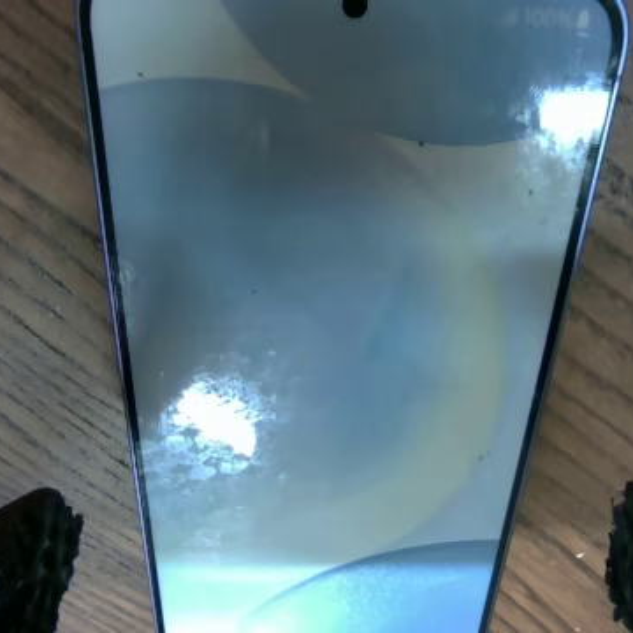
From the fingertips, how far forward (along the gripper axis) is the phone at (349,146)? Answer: About 2.7 centimeters
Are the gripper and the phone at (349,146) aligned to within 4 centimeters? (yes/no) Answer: No
